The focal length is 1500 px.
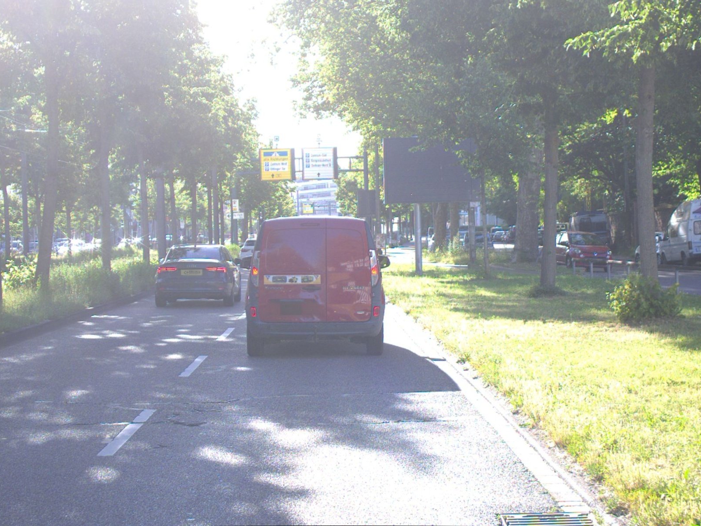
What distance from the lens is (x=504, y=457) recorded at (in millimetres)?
10590

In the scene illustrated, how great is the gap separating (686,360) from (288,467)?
7.13 metres

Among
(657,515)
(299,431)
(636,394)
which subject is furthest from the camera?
(636,394)

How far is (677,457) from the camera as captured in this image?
950 centimetres

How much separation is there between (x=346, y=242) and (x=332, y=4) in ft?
141

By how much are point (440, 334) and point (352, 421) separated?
34.5ft

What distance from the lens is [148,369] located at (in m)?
17.5

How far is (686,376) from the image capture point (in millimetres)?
14238

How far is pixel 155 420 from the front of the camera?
41.6 ft

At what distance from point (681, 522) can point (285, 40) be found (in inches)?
1953

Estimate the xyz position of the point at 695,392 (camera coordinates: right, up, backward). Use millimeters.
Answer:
(2977, -1108, -13012)

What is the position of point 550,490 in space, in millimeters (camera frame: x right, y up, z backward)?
(1226, -1383, -9213)

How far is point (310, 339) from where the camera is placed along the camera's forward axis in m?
18.0

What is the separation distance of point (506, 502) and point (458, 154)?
3984cm

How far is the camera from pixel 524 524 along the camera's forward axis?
8.31 meters

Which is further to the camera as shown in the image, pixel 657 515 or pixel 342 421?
pixel 342 421

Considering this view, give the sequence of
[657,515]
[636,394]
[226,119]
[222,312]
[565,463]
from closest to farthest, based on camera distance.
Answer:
[657,515] < [565,463] < [636,394] < [222,312] < [226,119]

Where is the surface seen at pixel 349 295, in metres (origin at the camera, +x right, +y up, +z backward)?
(-0.01, -0.38, -18.04)

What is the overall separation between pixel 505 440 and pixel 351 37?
166ft

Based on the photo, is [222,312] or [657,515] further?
[222,312]

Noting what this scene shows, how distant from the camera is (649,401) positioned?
41.5 ft

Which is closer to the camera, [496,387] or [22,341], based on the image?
[496,387]

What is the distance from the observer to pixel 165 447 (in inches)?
433
